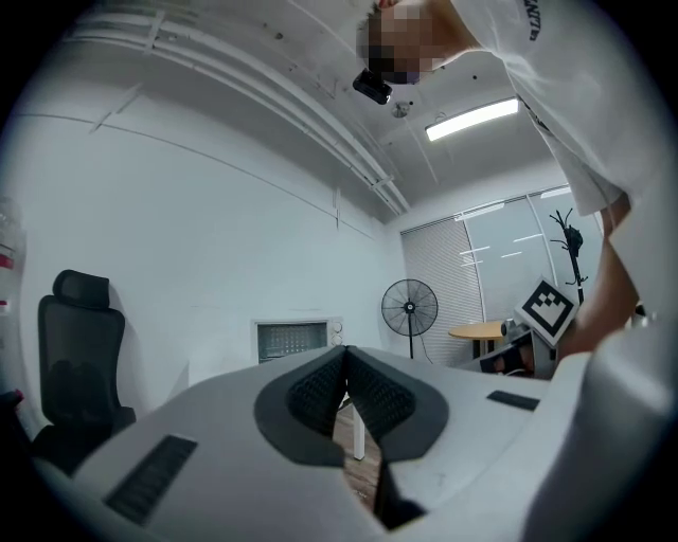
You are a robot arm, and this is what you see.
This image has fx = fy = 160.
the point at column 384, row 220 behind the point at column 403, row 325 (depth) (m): 0.80
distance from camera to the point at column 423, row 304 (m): 2.01
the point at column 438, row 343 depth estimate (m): 2.01
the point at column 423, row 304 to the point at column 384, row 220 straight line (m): 1.68
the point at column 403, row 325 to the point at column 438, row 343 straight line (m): 0.63
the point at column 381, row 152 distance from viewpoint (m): 1.99
